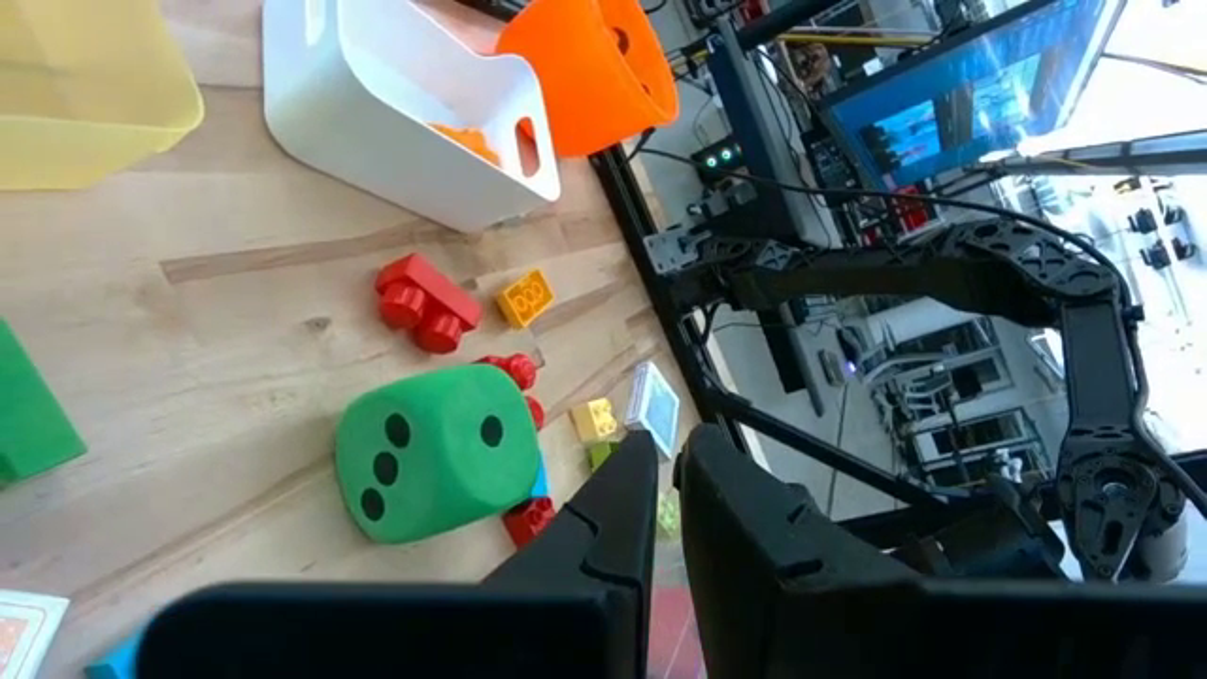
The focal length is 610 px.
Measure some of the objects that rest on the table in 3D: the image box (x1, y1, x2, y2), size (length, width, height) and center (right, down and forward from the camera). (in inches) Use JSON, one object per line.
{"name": "green block", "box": [336, 364, 539, 543], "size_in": [3.0, 2.8, 3.1], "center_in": [-3.6, 2.5, 13.0]}
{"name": "red toy brick", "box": [375, 255, 481, 353], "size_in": [2.5, 1.4, 1.2], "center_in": [-4.6, -0.7, 15.5]}

